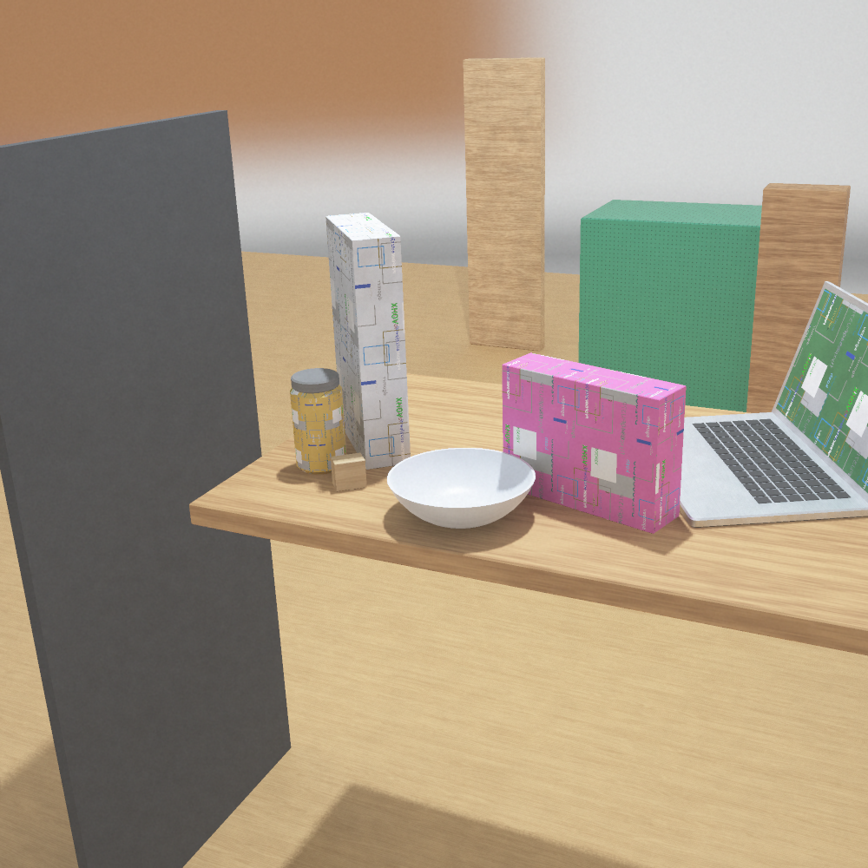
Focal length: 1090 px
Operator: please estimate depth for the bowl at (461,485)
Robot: Approximately 1.35 m.
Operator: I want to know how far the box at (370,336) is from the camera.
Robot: Approximately 1.37 m.
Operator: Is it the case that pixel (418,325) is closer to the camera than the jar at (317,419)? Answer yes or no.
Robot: No.
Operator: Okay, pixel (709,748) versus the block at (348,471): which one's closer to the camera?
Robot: The block at (348,471).
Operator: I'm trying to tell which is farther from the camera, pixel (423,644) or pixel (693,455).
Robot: Pixel (423,644).
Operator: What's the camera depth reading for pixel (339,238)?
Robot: Approximately 1.40 m.
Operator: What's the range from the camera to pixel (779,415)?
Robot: Approximately 1.52 m.
